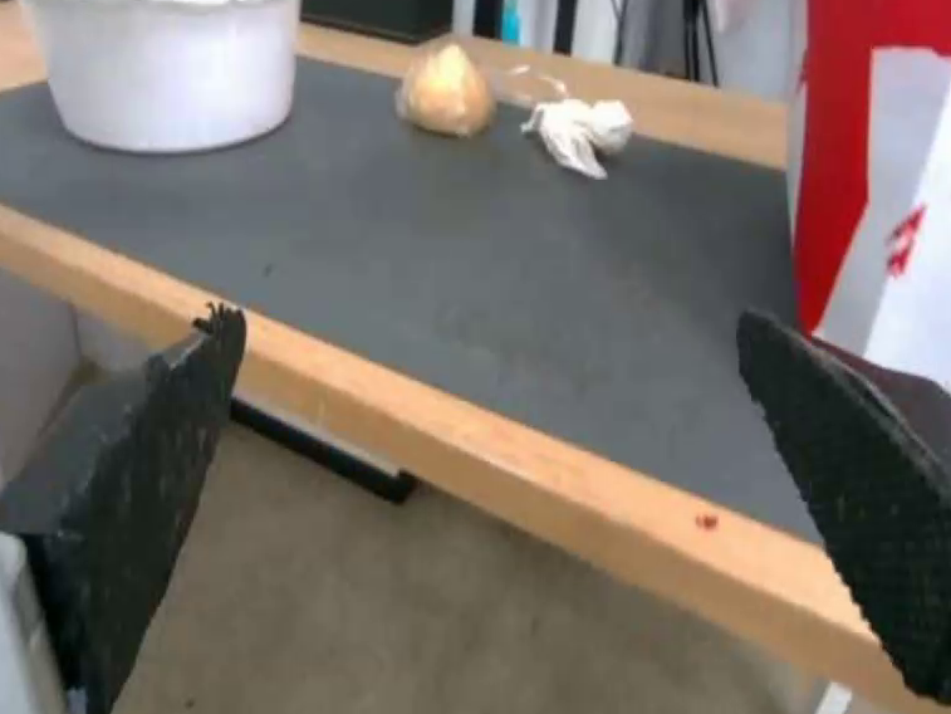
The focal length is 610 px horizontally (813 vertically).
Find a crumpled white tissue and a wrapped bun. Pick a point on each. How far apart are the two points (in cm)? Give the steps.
Crumpled white tissue: pixel (582, 128), depth ≈ 51.4 cm
Wrapped bun: pixel (446, 91), depth ≈ 53.7 cm
Gap in the image plane ≈ 11.9 cm
Depth gap = 53.7 − 51.4 = 2.3 cm
Total distance = √(gap in the image plane² + depth gap²) = √(11.9² + 2.3²) = 12.1 cm
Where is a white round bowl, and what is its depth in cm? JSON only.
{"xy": [161, 42], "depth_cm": 42.7}
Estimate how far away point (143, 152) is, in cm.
48.2
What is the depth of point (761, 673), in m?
1.094
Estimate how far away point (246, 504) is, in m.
1.275
